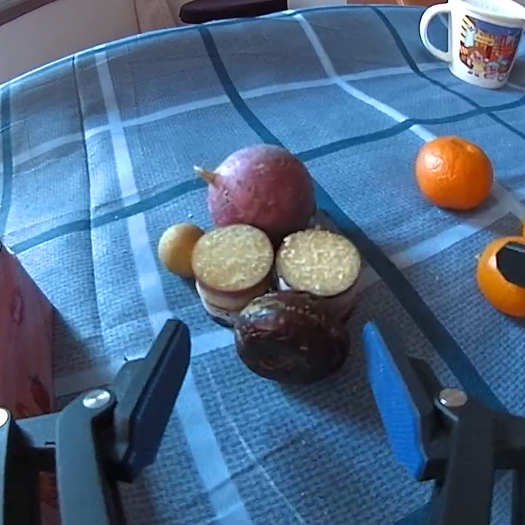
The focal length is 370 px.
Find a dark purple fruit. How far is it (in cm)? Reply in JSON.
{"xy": [288, 338], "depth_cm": 11.2}
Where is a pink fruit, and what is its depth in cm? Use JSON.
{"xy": [261, 187], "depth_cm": 15.3}
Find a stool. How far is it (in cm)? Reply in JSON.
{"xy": [244, 2], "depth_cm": 165.3}
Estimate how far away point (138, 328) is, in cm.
15.2
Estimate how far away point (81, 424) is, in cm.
6.2
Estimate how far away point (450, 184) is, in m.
0.182
